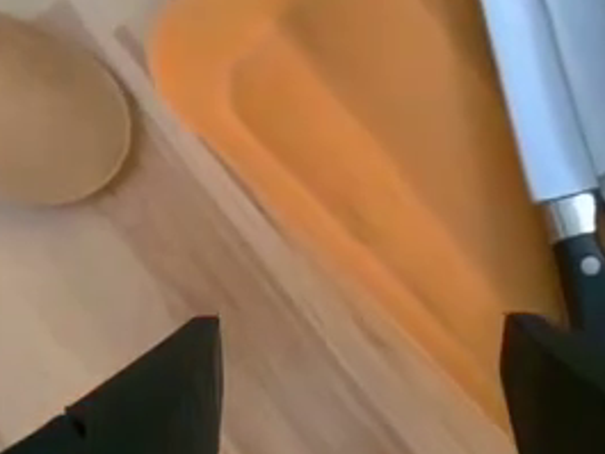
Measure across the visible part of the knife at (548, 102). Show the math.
Real size ≈ 2.1 cm
Edge pixels: (509, 114), (570, 96)
Apparent size = √((570 − 509)² + (114 − 96)²) = 64 px
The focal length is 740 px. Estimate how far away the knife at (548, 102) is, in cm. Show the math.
Distance = focal length × real size ÷ apparent size = 740 × 2.1 ÷ 64 = 24.3 cm
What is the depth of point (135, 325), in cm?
26.3
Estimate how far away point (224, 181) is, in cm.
26.2
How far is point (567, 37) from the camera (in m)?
0.246
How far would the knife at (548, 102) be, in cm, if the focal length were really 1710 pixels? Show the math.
Distance = focal length × real size ÷ apparent size = 1710 × 2.1 ÷ 64 = 56.1 cm
